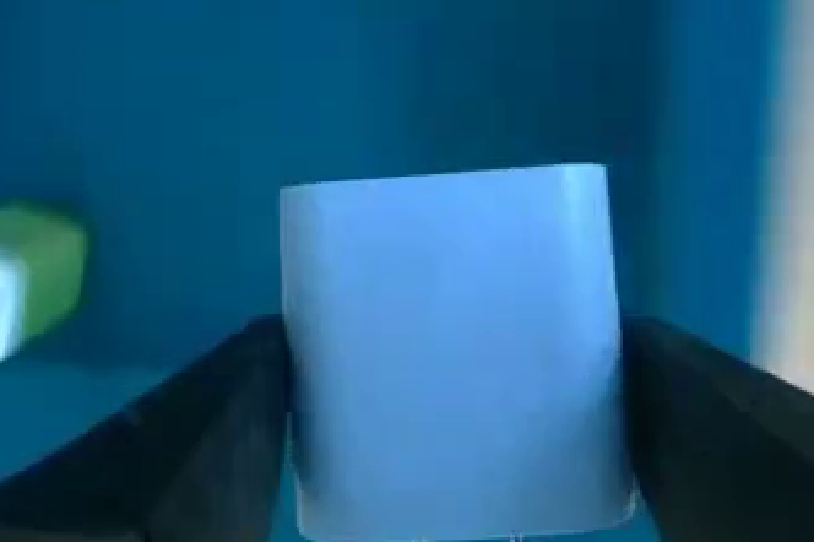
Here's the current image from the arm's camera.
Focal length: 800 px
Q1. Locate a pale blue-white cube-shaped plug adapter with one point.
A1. (452, 349)

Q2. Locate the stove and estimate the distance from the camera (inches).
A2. no stove in this image

